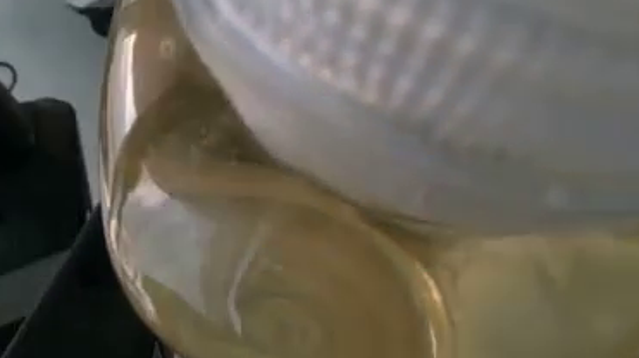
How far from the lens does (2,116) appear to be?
519 millimetres

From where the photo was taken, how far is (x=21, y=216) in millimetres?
508

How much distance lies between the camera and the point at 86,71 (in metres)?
1.983

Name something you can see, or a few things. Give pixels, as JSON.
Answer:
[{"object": "bottle", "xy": [422, 179]}]

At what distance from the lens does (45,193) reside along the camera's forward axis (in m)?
0.524

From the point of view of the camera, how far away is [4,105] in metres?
0.518

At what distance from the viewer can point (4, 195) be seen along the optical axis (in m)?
0.521
